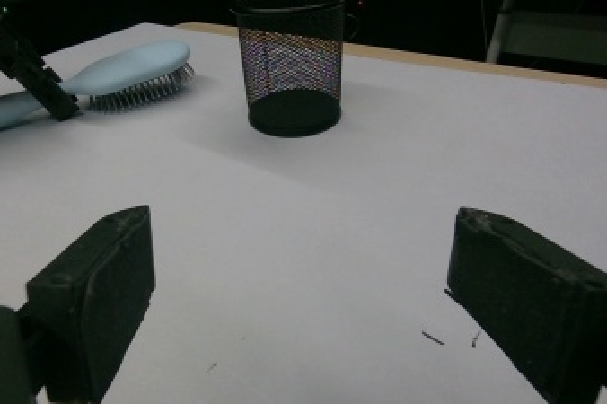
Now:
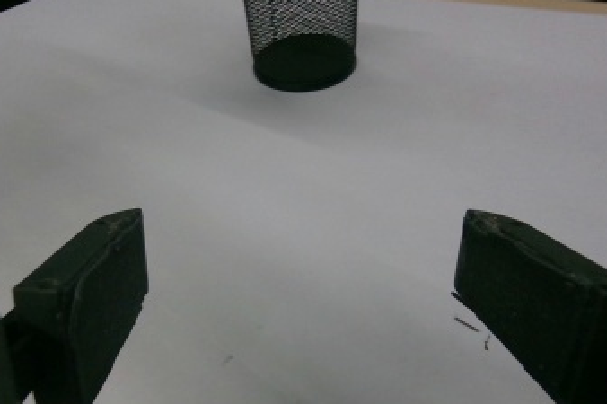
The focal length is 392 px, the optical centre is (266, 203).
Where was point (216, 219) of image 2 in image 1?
[209, 245]
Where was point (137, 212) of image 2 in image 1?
[144, 210]
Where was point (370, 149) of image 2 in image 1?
[352, 188]
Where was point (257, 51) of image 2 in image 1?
[252, 101]
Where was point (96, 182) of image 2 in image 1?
[99, 210]
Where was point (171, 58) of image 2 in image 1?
[175, 106]
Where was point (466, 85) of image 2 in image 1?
[438, 135]
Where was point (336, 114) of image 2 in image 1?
[322, 157]
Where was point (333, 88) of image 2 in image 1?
[320, 135]
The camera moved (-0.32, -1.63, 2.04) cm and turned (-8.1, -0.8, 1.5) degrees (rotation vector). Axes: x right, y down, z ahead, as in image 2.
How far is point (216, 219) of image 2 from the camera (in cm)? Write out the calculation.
Match in image 1: (209, 245)
Lens distortion: small
Without the rotation = (209, 245) rotated by (8.1, 0.8, -1.5) degrees = (215, 191)
Parallax in y = 191 - 219 = -28 px
Pixels from centre = 191 - 203 = -12 px
Depth = (focal length × move down - pixels from centre × move ahead) / parallax = (392 × (-1.63) - (-12) × 2.04) / (-28) = (-638.96 - (-24.48)) / (-28) = -614.48 / (-28) = 21.9 cm
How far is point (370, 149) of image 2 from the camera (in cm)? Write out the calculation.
Match in image 1: (352, 188)
Lens distortion: small
Without the rotation = (352, 188) rotated by (8.1, 0.8, -1.5) degrees = (358, 129)
Parallax in y = 129 - 149 = -20 px
Pixels from centre = 129 - 203 = -74 px
Depth = (focal length × move down - pixels from centre × move ahead) / parallax = (392 × (-1.63) - (-74) × 2.04) / (-20) = (-638.96 - (-150.96)) / (-20) = -488 / (-20) = 24.4 cm
